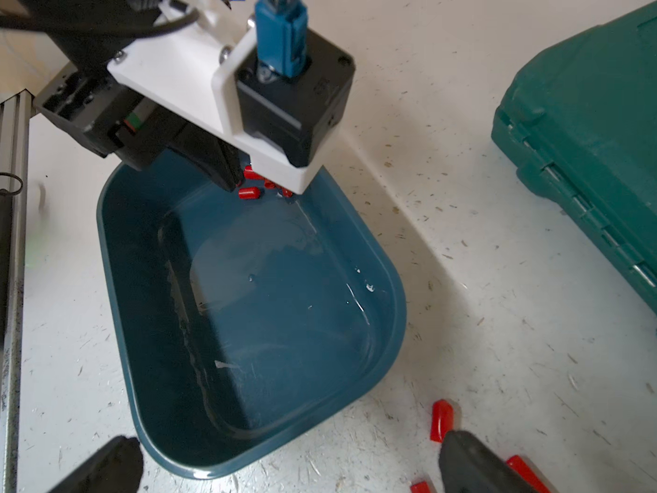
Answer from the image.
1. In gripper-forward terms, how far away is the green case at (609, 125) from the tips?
5.4 in
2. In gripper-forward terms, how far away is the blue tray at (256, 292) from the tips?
6.4 in
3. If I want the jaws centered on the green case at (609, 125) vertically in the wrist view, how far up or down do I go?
3.1 in up
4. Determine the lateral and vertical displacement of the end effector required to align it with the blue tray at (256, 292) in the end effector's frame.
0.9 in left / 1.5 in down
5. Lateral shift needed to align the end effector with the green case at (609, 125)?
7.3 in right
